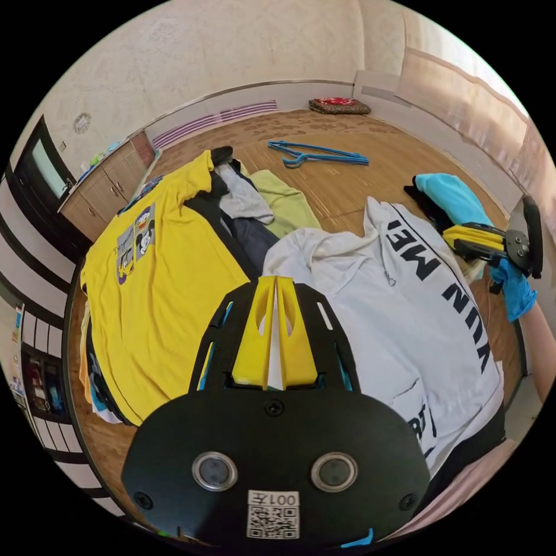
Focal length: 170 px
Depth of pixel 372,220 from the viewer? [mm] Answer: I'd say 349 millimetres.
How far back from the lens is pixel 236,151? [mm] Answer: 692 millimetres or so.
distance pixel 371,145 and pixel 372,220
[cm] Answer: Looks like 68 centimetres.
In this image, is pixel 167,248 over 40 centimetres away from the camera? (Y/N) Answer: N
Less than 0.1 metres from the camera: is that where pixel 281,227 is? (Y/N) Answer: N
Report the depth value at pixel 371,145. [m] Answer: That's 0.63 metres.
